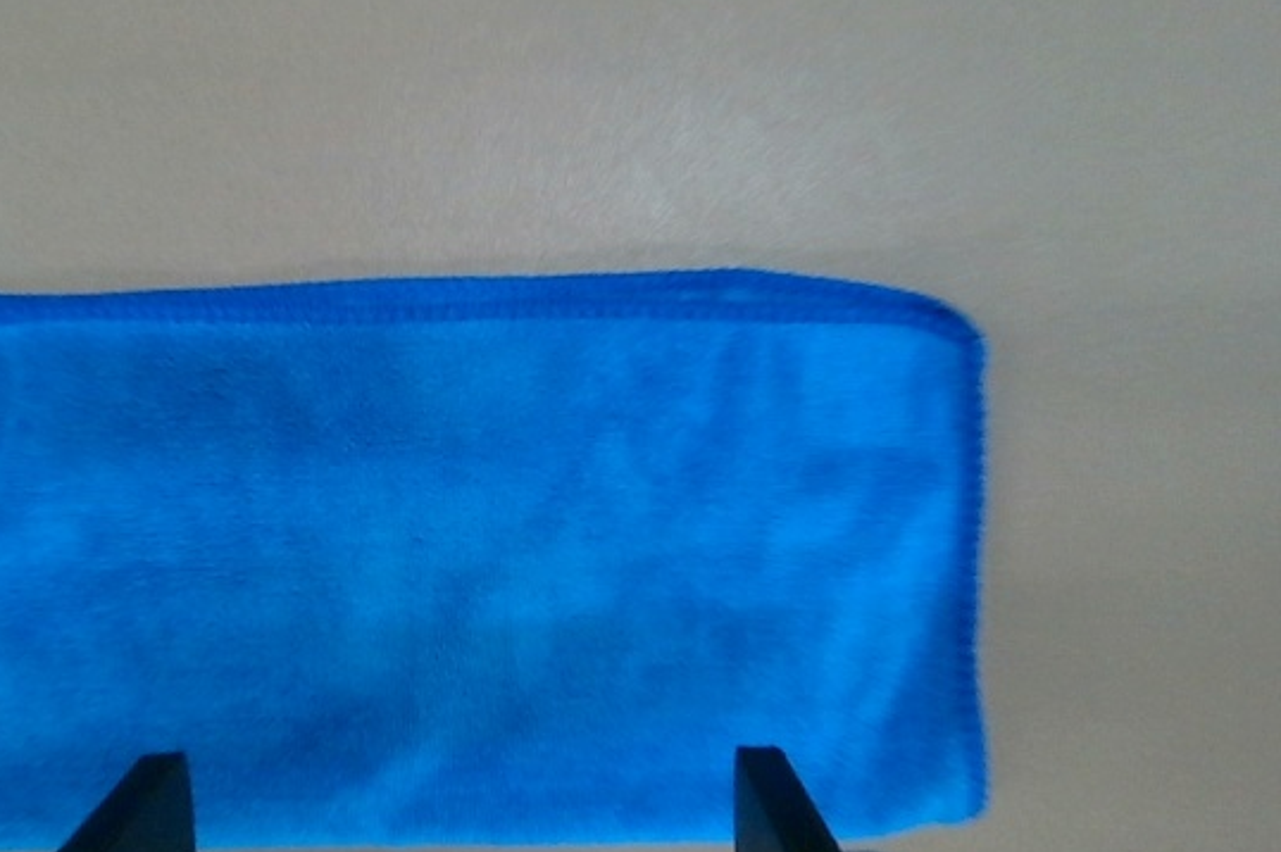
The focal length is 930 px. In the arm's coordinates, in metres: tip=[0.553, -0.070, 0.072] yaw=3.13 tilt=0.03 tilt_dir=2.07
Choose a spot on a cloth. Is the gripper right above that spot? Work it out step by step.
Cloth: pixel (458, 560)
Going straight down, the gripper lands at: (476, 621)
Offset right in the image ≈ -0.005 m
Offset up in the image ≈ 0.016 m
Image right, in the arm's axes = (cos(yaw), sin(yaw)) = (cos(3.13), sin(3.13)) = (-1.000, 0.012)
Image up, in the arm's axes = (-sin(yaw), cos(yaw)) = (-0.012, -1.000)
Move = offset right · image right + offset up · image up = -0.005 · (-1.000, 0.012) + 0.016 · (-0.012, -1.000) = (0.005, -0.016) m
Goal = tip + move = (0.553, -0.070) + (0.005, -0.016) = (0.558, -0.086) m
Length of the move = √(0.005² + (-0.016)²) = 0.017 m
Lined up (within 0.02 m)? 0.017 < 0.02, so yes
